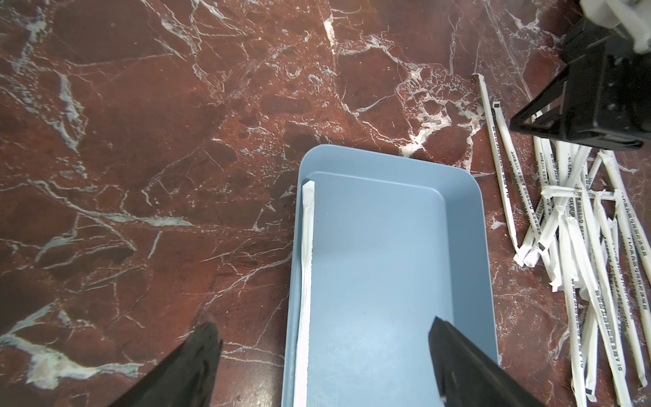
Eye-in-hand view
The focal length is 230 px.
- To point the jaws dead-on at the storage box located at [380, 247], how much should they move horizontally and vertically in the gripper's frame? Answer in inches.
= 2.2 to the right, 2.1 down
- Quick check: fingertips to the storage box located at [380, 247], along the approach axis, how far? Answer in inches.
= 4.8
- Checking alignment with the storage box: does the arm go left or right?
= right
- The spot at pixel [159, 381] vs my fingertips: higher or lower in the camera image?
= lower
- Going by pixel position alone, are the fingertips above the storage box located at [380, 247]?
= no
